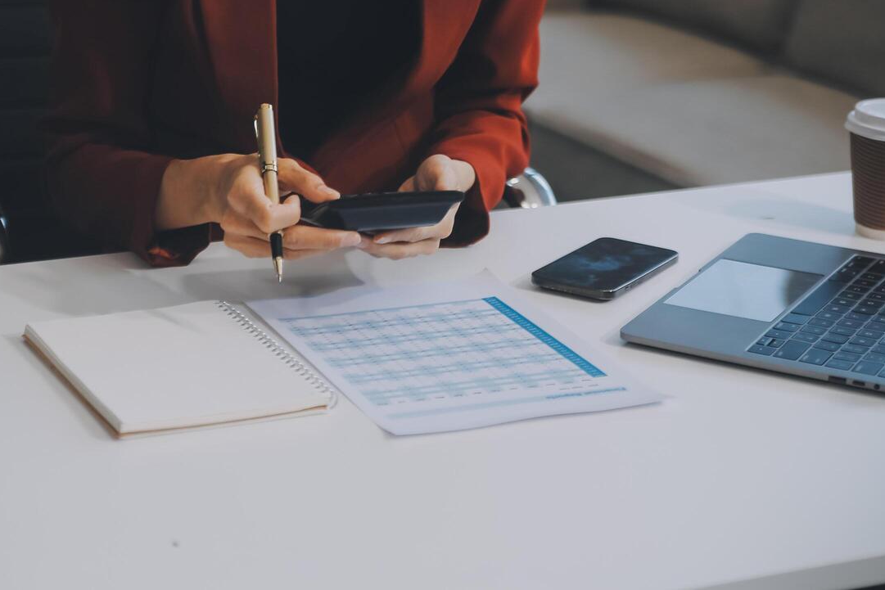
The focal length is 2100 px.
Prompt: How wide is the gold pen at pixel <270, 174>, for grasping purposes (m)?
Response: 0.012 m, roughly.

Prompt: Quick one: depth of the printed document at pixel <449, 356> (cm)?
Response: About 148.2 cm.

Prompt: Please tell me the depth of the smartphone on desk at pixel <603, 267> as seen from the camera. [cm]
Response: I'd say 164.3 cm.

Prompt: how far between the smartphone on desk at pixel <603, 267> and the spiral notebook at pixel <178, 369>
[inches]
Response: Best guess: 15.0 in.

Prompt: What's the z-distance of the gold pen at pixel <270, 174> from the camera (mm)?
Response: The gold pen at pixel <270, 174> sits about 1548 mm away.

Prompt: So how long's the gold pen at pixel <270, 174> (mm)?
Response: Approximately 131 mm.

